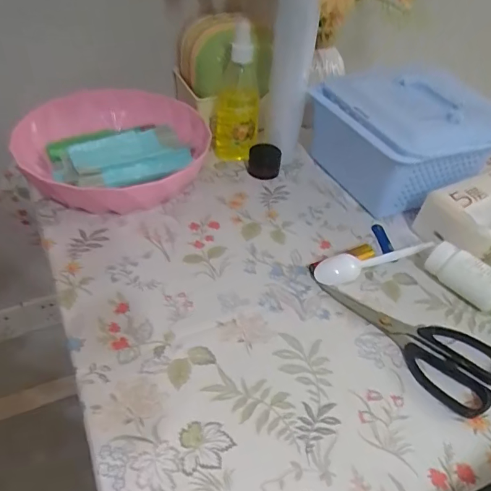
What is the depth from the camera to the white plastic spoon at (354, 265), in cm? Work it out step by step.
Edges: (315, 280), (431, 241)
Actual size parallel to the image plane ≈ 13.8 cm
Size in the image = √((431 − 315)² + (280 − 241)²) = 122 px
Focal length ≈ 440 px
Distance from the camera = focal length × actual size ÷ size in the image = 440 × 13.8 ÷ 122 = 49.8 cm
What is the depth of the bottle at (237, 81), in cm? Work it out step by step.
Edges: (242, 19), (231, 160)
Actual size parallel to the image plane ≈ 18.6 cm
Size in the image = √((242 − 231)² + (160 − 19)²) = 141 px
Distance from the camera = focal length × actual size ÷ size in the image = 440 × 18.6 ÷ 141 = 58.0 cm
